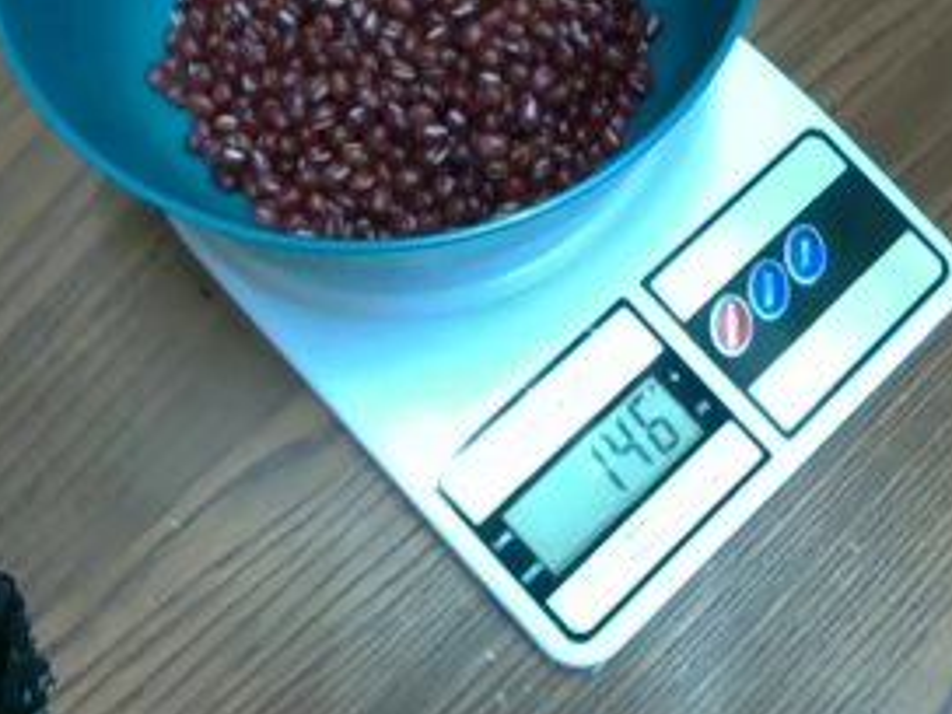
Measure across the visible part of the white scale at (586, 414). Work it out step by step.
Real size ≈ 15.2 cm
Edges: (376, 461), (778, 72)
Apparent size = √((778 − 376)² + (461 − 72)²) = 559 px
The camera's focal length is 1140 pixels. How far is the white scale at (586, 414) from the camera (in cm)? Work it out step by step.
Depth = focal length × real size ÷ apparent size = 1140 × 15.2 ÷ 559 = 31.0 cm
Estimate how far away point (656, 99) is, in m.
0.285
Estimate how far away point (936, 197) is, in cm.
33.4
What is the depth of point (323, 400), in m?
0.293
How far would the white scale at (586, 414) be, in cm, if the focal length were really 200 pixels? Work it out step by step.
Depth = focal length × real size ÷ apparent size = 200 × 15.2 ÷ 559 = 5.4 cm
